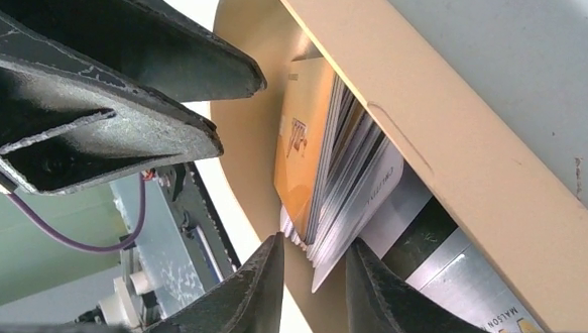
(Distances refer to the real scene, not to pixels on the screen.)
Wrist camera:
The distance of pixel x=171, y=331 from pixel x=9, y=255 is about 1967 mm.
A string stretched from pixel x=19, y=219 to pixel x=161, y=229 would measure 1259 mm.
Of pixel x=137, y=45 and pixel x=171, y=331, the one in front from the camera's view is pixel x=171, y=331.
Along the optical axis, pixel x=161, y=229 is offset behind pixel x=524, y=86 by 465 mm.
When pixel x=251, y=4 and pixel x=9, y=255 are compared by camera distance, the farther is pixel x=9, y=255.
The distance between the lens and pixel x=19, y=219 is 1557 mm.
A string stretched from pixel x=524, y=86 to pixel x=137, y=45 would measure 136 mm.
